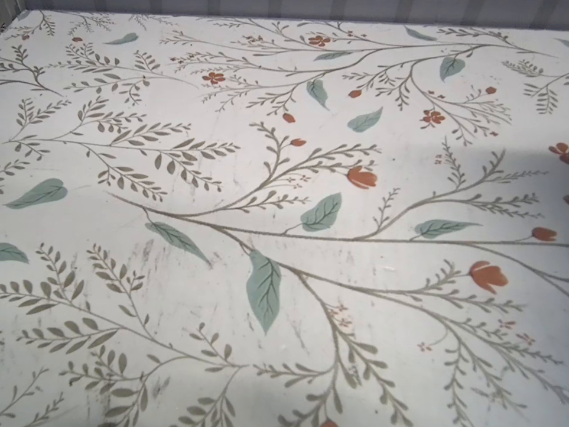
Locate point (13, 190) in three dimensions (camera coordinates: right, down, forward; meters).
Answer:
(-0.147, -0.012, 0.196)

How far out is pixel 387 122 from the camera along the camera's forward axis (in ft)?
0.878

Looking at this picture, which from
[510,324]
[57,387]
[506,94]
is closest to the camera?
[57,387]

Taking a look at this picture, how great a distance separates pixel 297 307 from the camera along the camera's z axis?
0.558 ft

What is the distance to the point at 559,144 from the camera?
0.874 ft

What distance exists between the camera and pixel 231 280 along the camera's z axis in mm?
175

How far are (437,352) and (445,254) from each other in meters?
0.050

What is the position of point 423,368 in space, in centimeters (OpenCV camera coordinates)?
(5.1, 5.6, 16.0)

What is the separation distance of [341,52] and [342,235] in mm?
169

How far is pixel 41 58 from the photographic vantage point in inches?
11.31

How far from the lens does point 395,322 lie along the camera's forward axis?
172mm

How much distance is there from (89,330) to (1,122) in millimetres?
166

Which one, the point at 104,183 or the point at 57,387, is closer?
the point at 57,387

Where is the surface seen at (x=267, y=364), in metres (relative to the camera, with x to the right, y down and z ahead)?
(-0.007, 0.055, 0.151)

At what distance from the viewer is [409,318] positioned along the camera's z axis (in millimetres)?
174

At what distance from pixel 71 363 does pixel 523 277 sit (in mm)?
195

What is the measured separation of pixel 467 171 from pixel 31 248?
23.0cm

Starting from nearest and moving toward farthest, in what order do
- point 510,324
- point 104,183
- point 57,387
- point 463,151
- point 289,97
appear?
point 57,387 < point 510,324 < point 104,183 < point 463,151 < point 289,97

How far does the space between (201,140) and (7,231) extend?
0.118 meters

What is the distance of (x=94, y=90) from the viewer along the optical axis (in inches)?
10.46

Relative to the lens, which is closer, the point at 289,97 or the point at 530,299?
the point at 530,299

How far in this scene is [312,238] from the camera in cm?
19.7

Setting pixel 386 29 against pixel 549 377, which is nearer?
pixel 549 377
